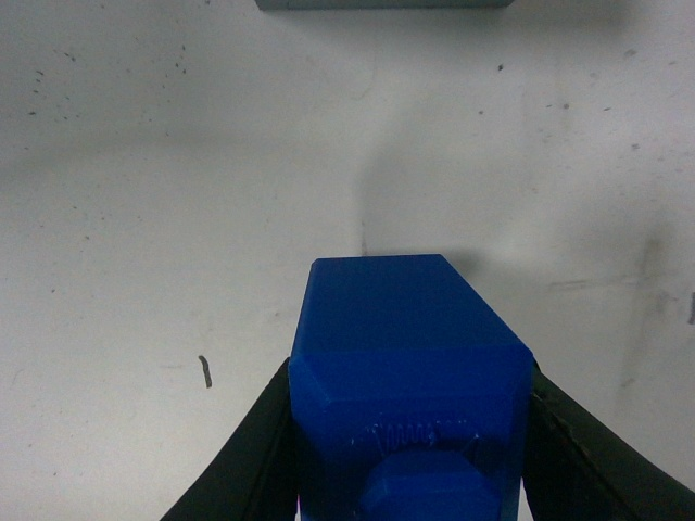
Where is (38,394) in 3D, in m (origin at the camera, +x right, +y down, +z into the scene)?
(-0.135, 0.056, 0.186)

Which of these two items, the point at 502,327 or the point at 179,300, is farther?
the point at 179,300

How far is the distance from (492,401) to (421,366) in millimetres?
13

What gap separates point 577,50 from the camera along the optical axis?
16.2 cm

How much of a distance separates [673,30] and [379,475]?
0.19 m

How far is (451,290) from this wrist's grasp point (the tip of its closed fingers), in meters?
0.03

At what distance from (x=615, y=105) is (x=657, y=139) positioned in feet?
0.08

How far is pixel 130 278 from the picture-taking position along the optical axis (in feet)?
0.57

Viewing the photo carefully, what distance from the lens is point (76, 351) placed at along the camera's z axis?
0.596 feet

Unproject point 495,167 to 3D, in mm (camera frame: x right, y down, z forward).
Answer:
(58, -39, 171)

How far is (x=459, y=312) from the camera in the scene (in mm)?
94

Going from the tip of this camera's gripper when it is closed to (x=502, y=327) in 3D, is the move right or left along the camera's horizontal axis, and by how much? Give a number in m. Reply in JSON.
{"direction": "right", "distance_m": 0.023}

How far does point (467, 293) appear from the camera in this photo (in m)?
0.11

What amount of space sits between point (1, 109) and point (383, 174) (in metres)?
0.14

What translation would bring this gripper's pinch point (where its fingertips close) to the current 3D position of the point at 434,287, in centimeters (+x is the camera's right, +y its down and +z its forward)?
(1.5, -1.7, 1.1)

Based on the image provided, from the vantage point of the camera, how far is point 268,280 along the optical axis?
17.8 centimetres

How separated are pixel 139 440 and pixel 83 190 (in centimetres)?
11.2

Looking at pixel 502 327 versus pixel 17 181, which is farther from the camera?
pixel 17 181

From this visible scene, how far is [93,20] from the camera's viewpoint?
0.15 meters

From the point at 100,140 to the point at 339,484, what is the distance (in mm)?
152

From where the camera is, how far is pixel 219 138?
164 millimetres

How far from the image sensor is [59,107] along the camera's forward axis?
157 millimetres

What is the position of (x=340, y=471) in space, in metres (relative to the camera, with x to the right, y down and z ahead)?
(-0.001, 0.036, 0.074)

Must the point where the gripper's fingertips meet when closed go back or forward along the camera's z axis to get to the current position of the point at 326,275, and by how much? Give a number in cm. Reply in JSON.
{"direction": "forward", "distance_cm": 2.5}

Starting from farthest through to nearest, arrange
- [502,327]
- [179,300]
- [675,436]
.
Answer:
[675,436], [179,300], [502,327]

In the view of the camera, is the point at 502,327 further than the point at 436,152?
No

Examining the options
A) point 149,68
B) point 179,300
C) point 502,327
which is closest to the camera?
point 502,327
